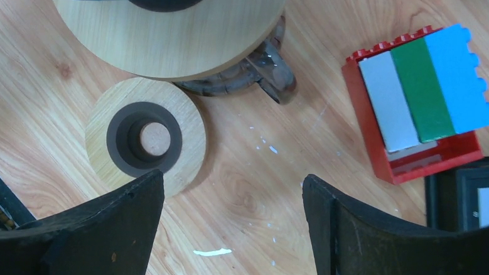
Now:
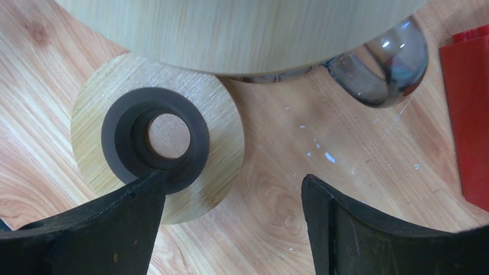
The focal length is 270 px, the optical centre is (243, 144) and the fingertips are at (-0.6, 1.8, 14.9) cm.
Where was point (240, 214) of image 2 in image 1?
[209, 197]
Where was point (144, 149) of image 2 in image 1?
[137, 148]
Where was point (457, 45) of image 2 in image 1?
[347, 64]
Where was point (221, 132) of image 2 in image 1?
[189, 132]
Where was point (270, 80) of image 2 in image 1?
[223, 93]
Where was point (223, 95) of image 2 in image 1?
[190, 105]
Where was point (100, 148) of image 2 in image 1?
[105, 146]
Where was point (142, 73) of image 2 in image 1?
[135, 93]
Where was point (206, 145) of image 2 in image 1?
[180, 142]
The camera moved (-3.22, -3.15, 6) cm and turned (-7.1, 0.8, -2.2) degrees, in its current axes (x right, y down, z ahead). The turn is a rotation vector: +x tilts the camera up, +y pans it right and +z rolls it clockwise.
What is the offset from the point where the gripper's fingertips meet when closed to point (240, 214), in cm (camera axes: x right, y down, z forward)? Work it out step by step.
In image 1: (209, 197)
Lens distortion: small
Without the rotation = (209, 197) rotated by (7.1, -0.8, 2.2) degrees = (204, 162)
Parallax in y = 162 - 214 = -52 px
Pixels from centre = 162 - 144 = 18 px
Depth = (focal length × move down - pixels from centre × move ahead) / parallax = (270 × (-3.15) - 18 × 6) / (-52) = (-850.5 - 108) / (-52) = -958.5 / (-52) = 18.4 cm
Right of the camera = (x - centre x) × depth / focal length = (240 - 243) × 18.4 / 270 = -0.2 cm
Down from the camera = (y - centre y) × depth / focal length = (214 - 144) × 18.4 / 270 = 4.8 cm
From the fingertips = (right, down, depth) - fingertips = (-0.2, 4.8, 18.4) - (-0.6, 1.8, 14.9) = (0.4, 3.0, 3.5) cm
Is that point where the fingertips would close? no
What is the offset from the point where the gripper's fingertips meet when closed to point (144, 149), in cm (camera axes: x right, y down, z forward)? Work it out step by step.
In image 1: (137, 148)
Lens distortion: small
Without the rotation = (137, 148) rotated by (7.1, -0.8, 2.2) degrees = (132, 110)
Parallax in y = 110 - 149 = -39 px
Pixels from centre = 110 - 144 = -34 px
Depth = (focal length × move down - pixels from centre × move ahead) / parallax = (270 × (-3.15) - (-34) × 6) / (-39) = (-850.5 - (-204)) / (-39) = -646.5 / (-39) = 16.6 cm
Right of the camera = (x - centre x) × depth / focal length = (144 - 243) × 16.6 / 270 = -6.1 cm
Down from the camera = (y - centre y) × depth / focal length = (149 - 144) × 16.6 / 270 = 0.3 cm
From the fingertips = (right, down, depth) - fingertips = (-6.1, 0.3, 16.6) - (-0.6, 1.8, 14.9) = (-5.5, -1.5, 1.7) cm
Is that point where the fingertips would close? no
